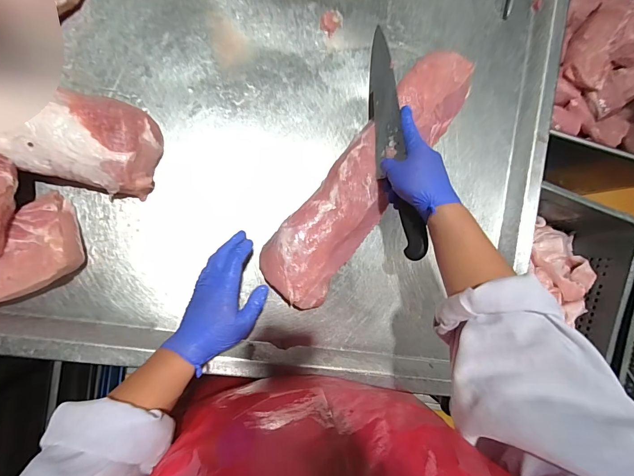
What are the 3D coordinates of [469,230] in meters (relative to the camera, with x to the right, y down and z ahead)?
(0.173, -0.008, 0.403)

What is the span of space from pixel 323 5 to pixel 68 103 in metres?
0.386

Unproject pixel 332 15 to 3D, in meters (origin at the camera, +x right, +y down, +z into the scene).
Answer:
(0.023, -0.337, 0.560)

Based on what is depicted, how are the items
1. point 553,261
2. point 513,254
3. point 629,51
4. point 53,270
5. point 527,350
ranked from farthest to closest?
point 629,51 → point 553,261 → point 513,254 → point 53,270 → point 527,350

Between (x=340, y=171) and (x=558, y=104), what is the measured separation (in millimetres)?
1003

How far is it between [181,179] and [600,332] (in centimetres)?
92.9

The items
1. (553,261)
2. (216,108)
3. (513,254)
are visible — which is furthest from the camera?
(553,261)

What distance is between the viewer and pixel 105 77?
1.649 ft

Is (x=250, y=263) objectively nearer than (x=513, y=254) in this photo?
Yes

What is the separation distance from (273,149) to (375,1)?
11.12 inches

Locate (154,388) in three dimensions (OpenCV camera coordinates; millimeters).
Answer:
(-176, 164, 366)

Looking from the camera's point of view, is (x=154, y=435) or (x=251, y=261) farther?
(x=251, y=261)

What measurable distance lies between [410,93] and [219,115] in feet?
0.931

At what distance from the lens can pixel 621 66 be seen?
1.099 meters

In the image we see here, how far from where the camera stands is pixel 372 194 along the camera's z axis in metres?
0.510

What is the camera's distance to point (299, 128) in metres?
0.548

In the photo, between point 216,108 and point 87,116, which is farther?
point 216,108

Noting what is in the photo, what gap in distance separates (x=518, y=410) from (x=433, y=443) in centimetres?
7.6

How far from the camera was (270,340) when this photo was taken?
51.8 cm

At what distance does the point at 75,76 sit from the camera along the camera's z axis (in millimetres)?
495

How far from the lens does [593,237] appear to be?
0.846 m

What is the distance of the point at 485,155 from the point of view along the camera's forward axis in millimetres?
600

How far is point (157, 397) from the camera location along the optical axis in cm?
36.3
